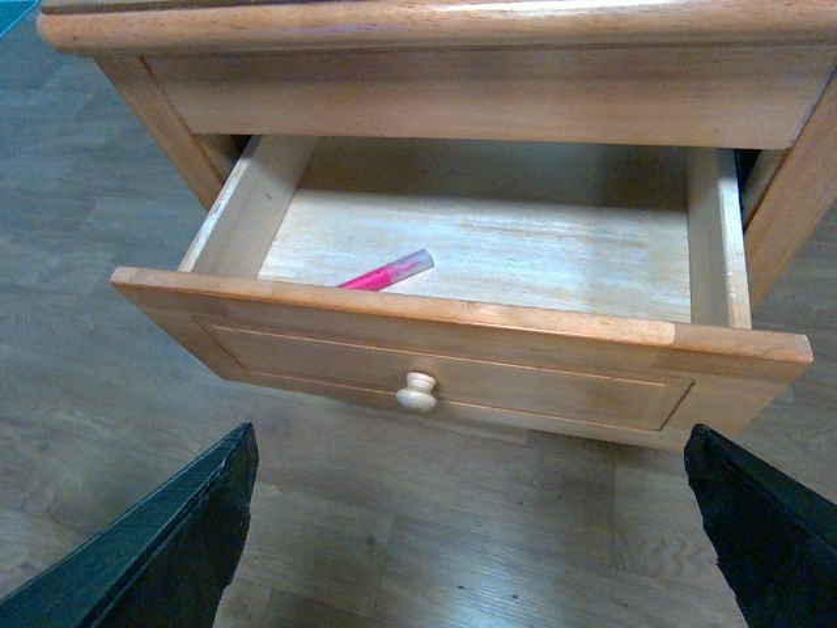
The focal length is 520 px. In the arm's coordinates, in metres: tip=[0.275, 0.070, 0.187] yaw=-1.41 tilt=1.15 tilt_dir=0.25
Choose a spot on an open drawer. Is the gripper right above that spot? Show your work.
Open drawer: at (549, 383)
Spot straight below the gripper: below the picture
Offset right in the picture ≈ 0.034 m
Offset up in the picture ≈ 0.098 m
Picture right, in the arm's axes = (cos(yaw), sin(yaw)) = (cos(-1.41), sin(-1.41)) = (0.160, -0.987)
Picture up, in the arm's axes = (-sin(yaw), cos(yaw)) = (0.987, 0.160)
Move = offset right × picture right + offset up × picture up = 0.034 × (0.160, -0.987) + 0.098 × (0.987, 0.160) = (0.102, -0.018) m
Target = tip + move = (0.275, 0.070) + (0.102, -0.018) = (0.377, 0.052) m
Distance to move = √(0.102² + (-0.018)²) = 0.104 m
Lined up (within 0.02 m)? 0.104 ≥ 0.02, so no
